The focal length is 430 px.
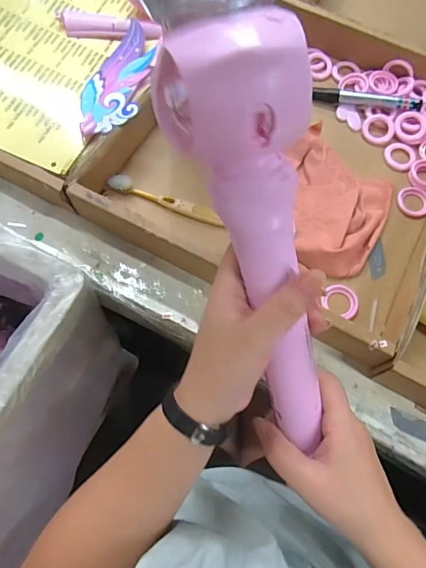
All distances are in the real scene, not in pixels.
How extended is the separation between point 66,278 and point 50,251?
55mm

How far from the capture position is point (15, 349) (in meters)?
0.392

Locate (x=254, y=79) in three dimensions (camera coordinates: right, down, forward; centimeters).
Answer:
(1.9, -9.3, 19.1)

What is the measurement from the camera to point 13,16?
500mm

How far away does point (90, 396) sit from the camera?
23.15 inches

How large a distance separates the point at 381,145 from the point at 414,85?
0.299ft

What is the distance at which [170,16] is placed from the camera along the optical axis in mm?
209

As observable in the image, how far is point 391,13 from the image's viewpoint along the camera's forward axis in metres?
0.604

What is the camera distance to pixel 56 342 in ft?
1.375

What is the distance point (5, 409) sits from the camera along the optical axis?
0.376 meters

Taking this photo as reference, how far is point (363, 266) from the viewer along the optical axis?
1.470 ft

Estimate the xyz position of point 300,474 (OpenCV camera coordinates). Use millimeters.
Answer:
(61, 132, 307)

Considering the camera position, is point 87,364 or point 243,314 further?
point 87,364

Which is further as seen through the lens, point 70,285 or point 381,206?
point 381,206

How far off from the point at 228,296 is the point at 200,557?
0.168 meters

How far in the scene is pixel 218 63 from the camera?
0.603 feet

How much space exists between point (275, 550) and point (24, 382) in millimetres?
243

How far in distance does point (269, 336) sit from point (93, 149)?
11.61 inches

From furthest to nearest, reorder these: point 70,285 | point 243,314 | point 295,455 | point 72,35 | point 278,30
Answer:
point 72,35
point 70,285
point 295,455
point 243,314
point 278,30

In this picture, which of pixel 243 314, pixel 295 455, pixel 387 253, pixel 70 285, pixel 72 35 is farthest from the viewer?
pixel 72 35

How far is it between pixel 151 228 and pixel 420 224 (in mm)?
294

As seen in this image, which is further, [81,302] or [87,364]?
[87,364]

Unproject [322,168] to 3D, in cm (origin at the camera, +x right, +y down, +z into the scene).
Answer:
(12.6, -13.4, 48.8)
